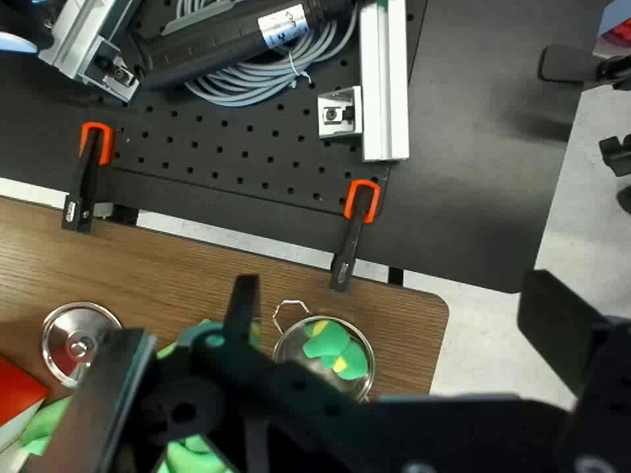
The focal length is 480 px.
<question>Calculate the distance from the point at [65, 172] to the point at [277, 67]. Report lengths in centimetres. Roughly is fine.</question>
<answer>approx. 24cm</answer>
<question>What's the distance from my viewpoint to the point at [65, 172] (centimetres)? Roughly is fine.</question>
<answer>approx. 50cm</answer>
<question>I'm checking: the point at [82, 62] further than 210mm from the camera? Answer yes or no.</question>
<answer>yes</answer>
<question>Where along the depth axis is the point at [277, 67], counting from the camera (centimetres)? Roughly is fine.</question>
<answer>approx. 45cm</answer>
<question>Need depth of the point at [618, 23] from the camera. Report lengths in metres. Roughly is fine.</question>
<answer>approx. 0.95m</answer>
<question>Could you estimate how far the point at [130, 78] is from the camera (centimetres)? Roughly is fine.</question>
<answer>approx. 47cm</answer>
